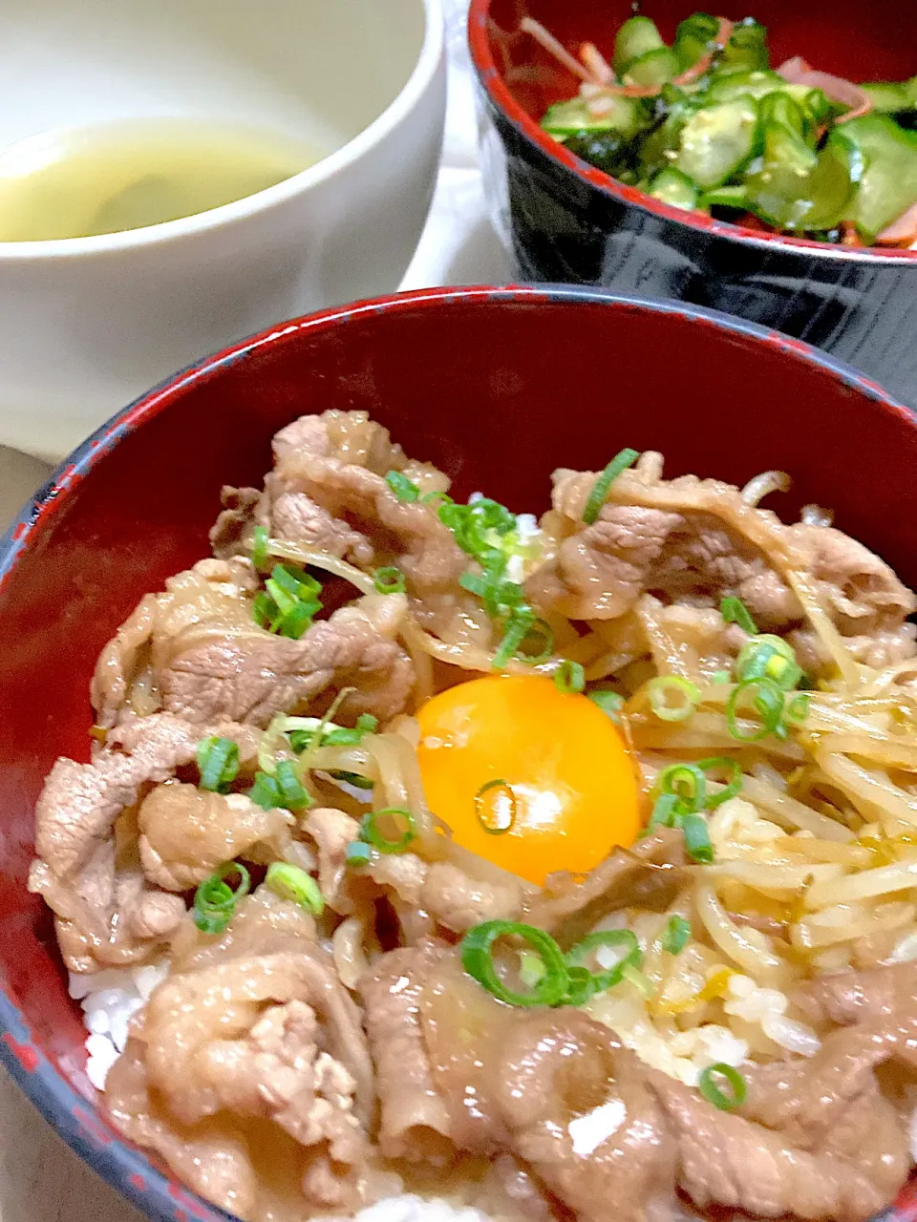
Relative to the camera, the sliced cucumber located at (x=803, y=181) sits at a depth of 0.343 m.
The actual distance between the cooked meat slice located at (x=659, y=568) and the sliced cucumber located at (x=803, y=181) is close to 0.116 m.
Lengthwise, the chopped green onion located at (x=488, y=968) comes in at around 0.017 m.
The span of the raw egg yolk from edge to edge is 0.043 m.
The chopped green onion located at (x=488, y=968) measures 0.012 m across.
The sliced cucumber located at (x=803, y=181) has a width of 0.026 m.
